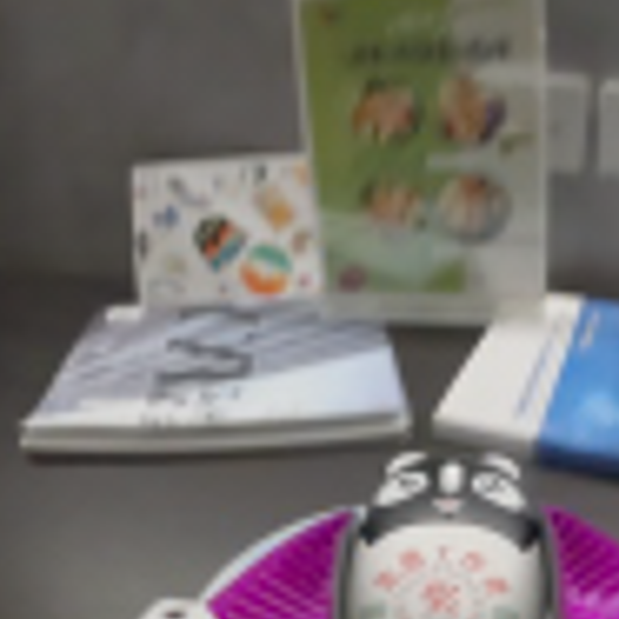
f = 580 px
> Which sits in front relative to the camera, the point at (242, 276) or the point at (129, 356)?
the point at (129, 356)
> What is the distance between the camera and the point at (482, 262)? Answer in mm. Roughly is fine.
500 millimetres
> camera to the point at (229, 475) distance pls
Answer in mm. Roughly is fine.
391 millimetres
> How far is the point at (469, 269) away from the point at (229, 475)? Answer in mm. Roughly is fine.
276 millimetres
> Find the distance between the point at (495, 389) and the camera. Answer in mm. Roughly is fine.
407 millimetres
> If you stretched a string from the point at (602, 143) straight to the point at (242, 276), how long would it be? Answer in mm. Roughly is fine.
386 millimetres
